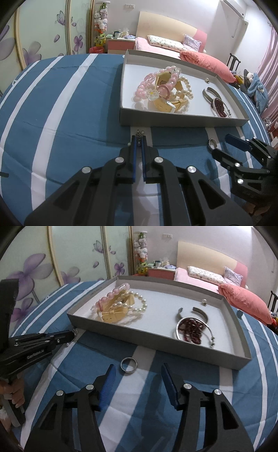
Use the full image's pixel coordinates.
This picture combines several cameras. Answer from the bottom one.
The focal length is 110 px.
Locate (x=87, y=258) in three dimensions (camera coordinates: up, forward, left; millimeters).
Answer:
(917, 863, 590)

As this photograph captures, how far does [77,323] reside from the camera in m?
0.17

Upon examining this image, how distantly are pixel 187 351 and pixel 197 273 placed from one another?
1.68m

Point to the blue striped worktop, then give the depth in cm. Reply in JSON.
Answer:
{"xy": [83, 358], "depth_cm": 14.5}

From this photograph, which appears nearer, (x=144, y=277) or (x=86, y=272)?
(x=144, y=277)

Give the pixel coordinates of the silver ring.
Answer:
[129, 364]

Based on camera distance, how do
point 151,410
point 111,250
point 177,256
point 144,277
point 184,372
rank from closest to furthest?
1. point 151,410
2. point 184,372
3. point 144,277
4. point 111,250
5. point 177,256

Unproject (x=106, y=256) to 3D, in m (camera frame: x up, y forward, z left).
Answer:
(1.130, 1.107, 0.450)

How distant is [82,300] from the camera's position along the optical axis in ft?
0.66

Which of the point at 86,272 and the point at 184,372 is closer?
the point at 184,372

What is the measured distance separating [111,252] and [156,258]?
3.009 feet

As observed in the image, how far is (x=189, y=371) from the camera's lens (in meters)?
0.12

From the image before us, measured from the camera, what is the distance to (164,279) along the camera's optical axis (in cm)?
25.6

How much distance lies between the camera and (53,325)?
7.98 inches

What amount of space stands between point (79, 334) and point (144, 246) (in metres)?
2.03

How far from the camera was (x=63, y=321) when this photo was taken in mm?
211

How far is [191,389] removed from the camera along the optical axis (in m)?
0.07

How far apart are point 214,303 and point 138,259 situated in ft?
6.42

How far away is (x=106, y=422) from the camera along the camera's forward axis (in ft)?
0.29
